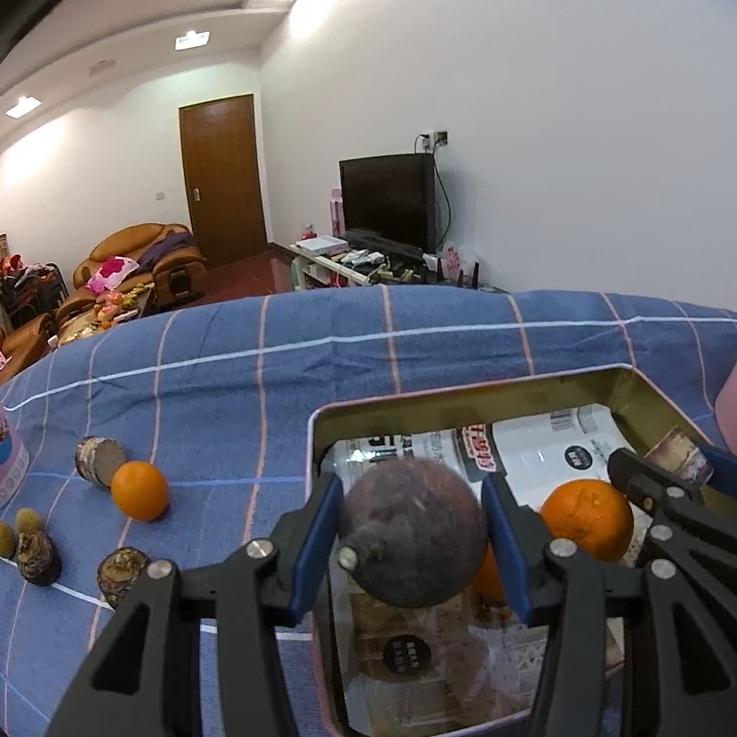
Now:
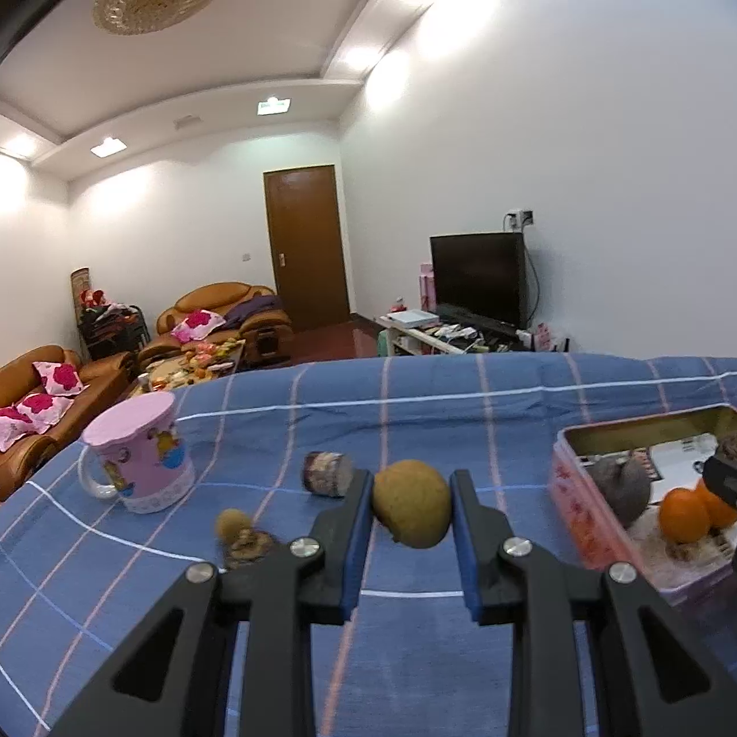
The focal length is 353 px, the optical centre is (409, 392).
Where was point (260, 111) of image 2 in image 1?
[178, 46]
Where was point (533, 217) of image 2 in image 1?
[447, 138]
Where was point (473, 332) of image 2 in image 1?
[380, 256]
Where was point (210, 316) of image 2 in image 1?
[123, 262]
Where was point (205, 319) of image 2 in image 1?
[119, 266]
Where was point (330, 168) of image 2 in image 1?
[249, 97]
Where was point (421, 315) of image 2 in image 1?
[330, 241]
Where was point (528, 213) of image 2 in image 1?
[443, 134]
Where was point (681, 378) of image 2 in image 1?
[560, 322]
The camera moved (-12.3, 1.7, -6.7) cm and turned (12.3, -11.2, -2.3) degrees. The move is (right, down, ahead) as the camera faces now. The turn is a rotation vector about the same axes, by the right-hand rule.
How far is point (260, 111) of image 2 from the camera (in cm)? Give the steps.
In image 1: (178, 46)
Lens distortion: too large to triangulate
Estimated depth ≈ 275.1 cm
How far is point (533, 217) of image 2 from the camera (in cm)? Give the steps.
In image 1: (447, 138)
Lens distortion: too large to triangulate
Estimated depth ≈ 143.5 cm
